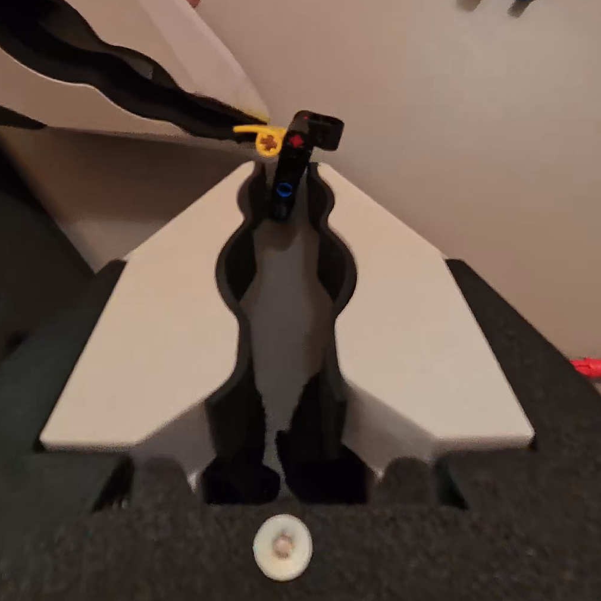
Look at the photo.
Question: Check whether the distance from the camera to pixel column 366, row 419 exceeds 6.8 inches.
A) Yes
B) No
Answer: B)

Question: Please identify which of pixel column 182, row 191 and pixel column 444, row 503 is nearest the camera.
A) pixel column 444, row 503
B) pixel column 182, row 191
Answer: A)

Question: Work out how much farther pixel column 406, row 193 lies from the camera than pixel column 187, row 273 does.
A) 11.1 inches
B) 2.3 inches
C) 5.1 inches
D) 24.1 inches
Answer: B)

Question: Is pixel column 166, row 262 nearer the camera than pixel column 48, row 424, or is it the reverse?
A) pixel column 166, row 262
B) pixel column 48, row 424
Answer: B)

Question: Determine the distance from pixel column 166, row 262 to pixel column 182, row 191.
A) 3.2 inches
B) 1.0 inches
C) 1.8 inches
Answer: A)

